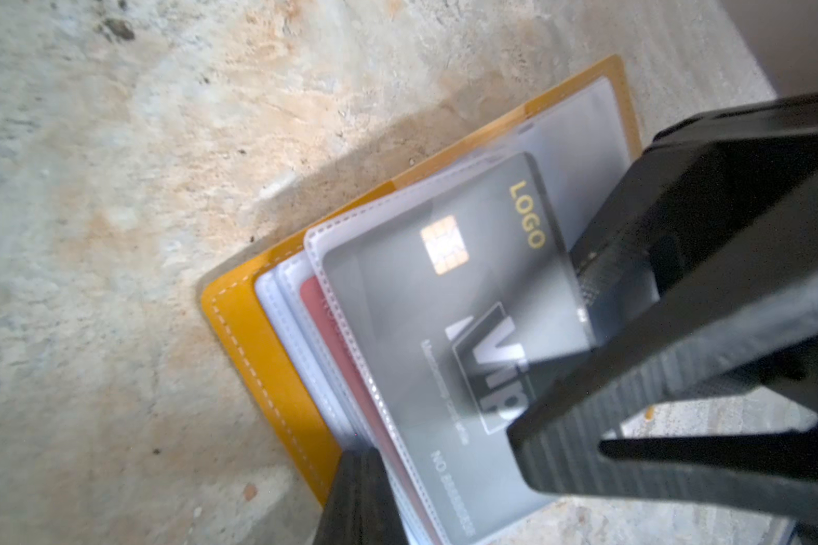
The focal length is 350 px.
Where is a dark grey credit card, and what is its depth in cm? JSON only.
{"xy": [454, 284], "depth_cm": 8.2}
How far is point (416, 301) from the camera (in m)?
0.082
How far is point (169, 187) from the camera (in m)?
0.084
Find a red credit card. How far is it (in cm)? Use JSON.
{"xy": [311, 295], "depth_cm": 8.4}
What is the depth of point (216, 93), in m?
0.089
